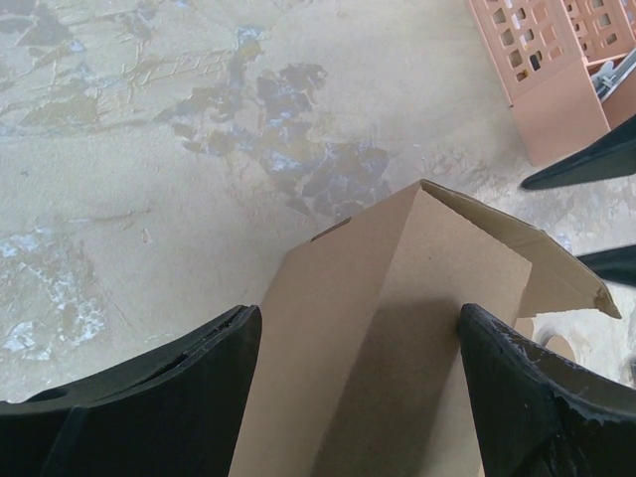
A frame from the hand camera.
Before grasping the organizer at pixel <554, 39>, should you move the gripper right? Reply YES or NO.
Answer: YES
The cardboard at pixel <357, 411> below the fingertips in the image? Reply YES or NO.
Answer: YES
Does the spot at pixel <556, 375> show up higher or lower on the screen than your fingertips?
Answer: lower
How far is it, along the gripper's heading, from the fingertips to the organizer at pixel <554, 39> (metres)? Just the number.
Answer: 0.292
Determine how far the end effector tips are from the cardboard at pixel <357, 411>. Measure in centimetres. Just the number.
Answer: 3.4
